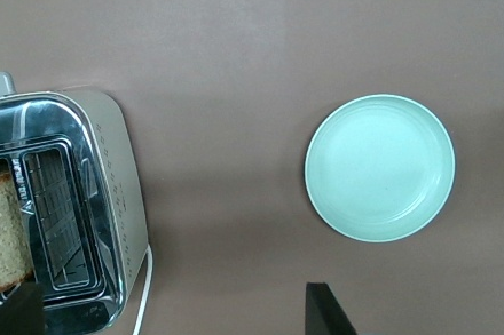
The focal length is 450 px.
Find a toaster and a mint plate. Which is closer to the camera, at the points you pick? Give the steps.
Toaster: at (109, 175), depth ≈ 45.1 cm
Mint plate: at (380, 168), depth ≈ 60.1 cm
Depths: 45.1 < 60.1
Answer: toaster
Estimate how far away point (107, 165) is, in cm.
45.5
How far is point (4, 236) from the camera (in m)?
0.42
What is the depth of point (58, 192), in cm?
47.0
